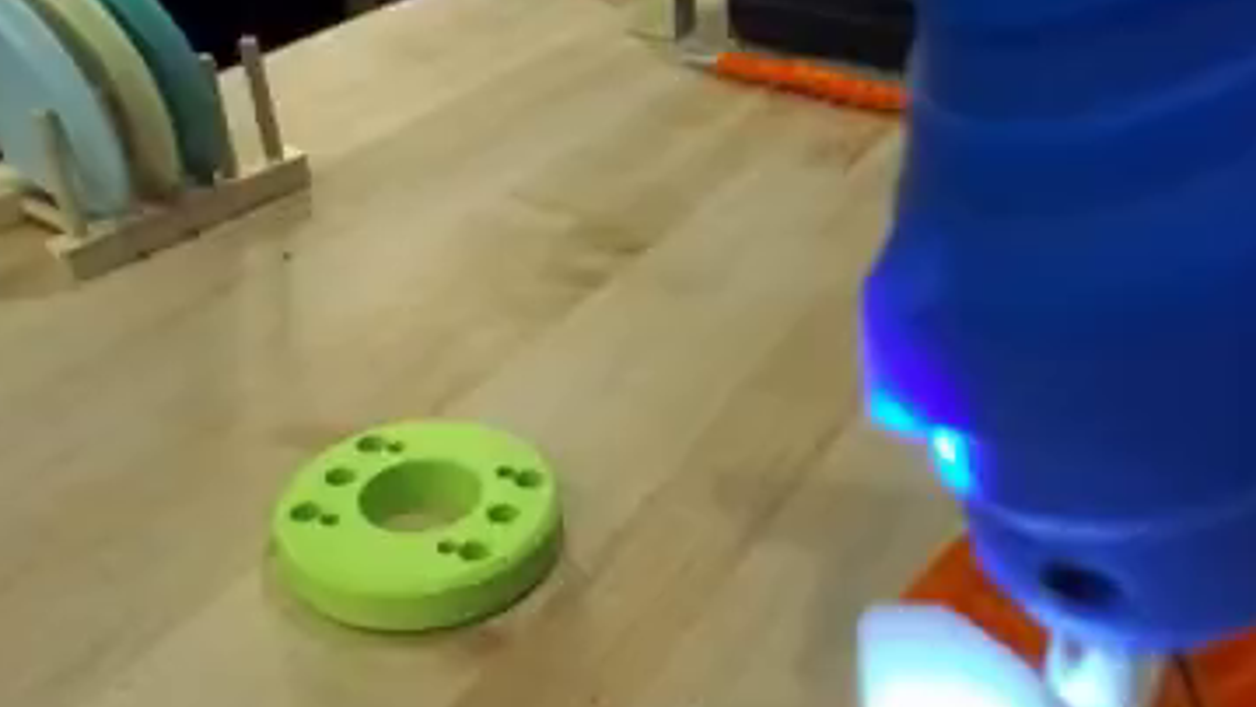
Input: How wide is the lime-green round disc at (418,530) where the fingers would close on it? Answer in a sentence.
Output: A gripper closing on the lime-green round disc at (418,530) needs an opening of about 3.5 in.
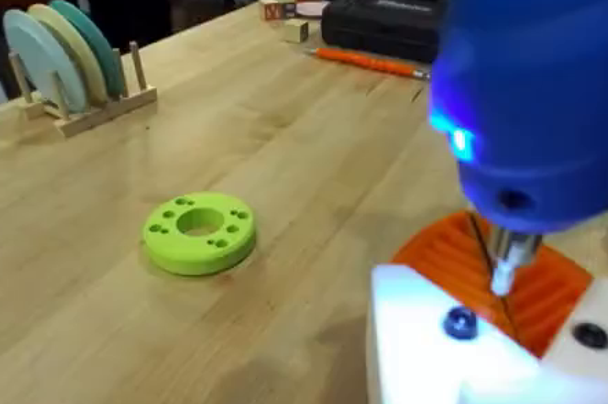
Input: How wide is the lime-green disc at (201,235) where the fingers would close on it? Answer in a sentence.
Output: A gripper closing on the lime-green disc at (201,235) needs an opening of about 3.4 in.
